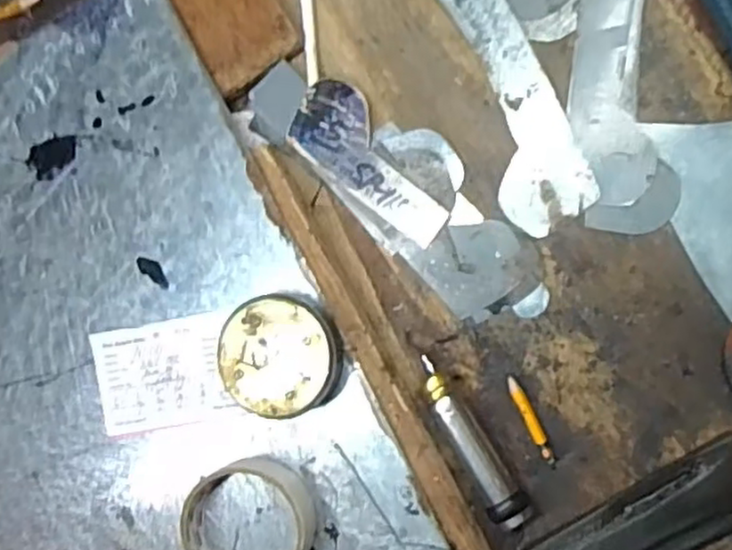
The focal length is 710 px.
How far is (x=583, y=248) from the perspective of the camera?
0.451 metres

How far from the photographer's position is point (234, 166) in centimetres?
47.9

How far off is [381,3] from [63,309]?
0.998 ft

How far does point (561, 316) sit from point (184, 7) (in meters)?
0.320

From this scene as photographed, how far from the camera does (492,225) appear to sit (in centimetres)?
46.1

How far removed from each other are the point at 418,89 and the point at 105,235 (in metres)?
0.237

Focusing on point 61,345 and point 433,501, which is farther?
point 61,345

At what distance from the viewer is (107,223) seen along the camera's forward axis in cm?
50.7

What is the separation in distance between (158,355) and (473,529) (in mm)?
241

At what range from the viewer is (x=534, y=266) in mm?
457

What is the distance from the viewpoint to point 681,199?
436 millimetres

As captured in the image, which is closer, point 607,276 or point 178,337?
point 607,276

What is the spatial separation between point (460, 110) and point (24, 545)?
0.434m

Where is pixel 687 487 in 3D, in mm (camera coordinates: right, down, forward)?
(199, 131, 427)

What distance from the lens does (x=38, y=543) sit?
516mm

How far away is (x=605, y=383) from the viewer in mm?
447

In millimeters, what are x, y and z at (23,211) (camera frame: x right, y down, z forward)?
(-241, -44, 521)

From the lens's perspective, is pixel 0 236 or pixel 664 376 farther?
pixel 0 236

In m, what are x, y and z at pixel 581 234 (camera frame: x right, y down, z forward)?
(0.138, -0.025, 0.451)

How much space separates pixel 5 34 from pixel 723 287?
510 millimetres

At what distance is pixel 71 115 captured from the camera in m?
0.512
